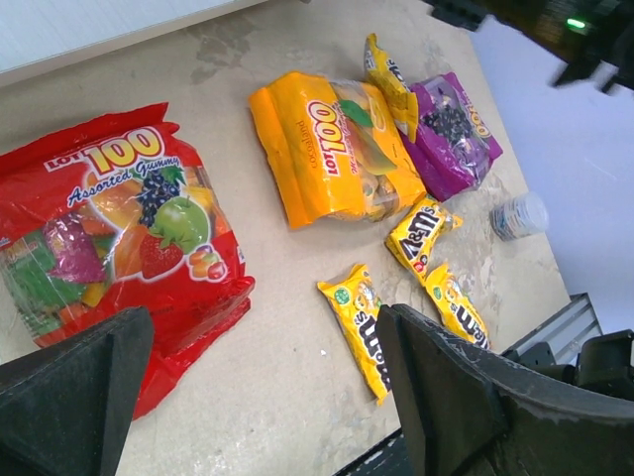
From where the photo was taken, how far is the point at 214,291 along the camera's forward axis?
0.274 m

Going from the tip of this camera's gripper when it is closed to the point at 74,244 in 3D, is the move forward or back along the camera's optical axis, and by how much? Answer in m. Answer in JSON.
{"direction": "forward", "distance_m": 0.067}

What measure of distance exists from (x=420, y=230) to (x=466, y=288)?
0.125m

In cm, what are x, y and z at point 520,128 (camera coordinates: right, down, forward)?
(35.5, -19.1, 76.6)

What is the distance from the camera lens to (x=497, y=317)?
22.74 inches

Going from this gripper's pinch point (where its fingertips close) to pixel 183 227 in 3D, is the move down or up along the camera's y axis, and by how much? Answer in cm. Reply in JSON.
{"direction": "up", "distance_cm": 3.3}

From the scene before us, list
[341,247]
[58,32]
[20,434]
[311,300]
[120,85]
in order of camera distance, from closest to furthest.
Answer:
[20,434]
[58,32]
[120,85]
[311,300]
[341,247]

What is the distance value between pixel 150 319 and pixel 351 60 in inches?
18.69

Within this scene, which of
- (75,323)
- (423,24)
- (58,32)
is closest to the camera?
(75,323)

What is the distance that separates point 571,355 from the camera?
2.175ft

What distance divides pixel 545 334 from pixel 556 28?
47.8cm

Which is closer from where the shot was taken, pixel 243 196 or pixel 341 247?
pixel 243 196

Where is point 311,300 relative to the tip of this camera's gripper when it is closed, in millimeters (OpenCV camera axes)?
(12, 32, 246)

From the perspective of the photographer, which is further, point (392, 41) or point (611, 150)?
point (611, 150)

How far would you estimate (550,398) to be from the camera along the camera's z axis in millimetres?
69

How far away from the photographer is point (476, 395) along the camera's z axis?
79 millimetres

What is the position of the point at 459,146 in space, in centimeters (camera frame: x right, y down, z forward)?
(17.6, -11.4, 54.3)

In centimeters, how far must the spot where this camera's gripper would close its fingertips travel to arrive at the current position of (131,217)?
12.4

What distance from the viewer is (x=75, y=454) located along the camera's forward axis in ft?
0.298

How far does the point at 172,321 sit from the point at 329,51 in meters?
0.384

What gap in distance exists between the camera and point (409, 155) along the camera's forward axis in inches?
19.91

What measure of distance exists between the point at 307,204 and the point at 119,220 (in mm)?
174

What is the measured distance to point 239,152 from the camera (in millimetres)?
388

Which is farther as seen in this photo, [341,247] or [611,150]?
[611,150]

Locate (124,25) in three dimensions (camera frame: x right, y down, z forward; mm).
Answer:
(-129, -142, 275)

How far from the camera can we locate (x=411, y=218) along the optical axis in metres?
0.492

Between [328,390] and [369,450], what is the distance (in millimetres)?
70
